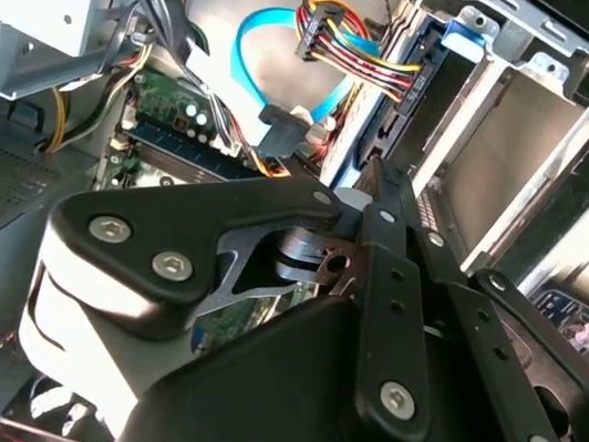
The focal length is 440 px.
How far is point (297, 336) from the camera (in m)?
0.08
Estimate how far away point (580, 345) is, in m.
0.44
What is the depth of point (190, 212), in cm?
8.6
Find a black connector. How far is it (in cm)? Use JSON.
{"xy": [326, 10], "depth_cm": 17.2}
